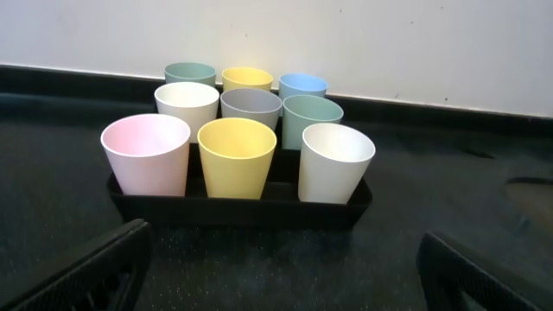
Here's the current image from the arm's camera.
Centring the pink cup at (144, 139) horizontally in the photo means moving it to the right.
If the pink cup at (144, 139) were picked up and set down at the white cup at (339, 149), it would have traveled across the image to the right.
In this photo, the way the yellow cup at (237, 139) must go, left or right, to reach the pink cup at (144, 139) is left.
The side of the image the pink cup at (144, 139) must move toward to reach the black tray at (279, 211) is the right.
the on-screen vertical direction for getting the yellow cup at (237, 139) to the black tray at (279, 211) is down
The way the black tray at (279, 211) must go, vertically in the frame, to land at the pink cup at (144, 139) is up.
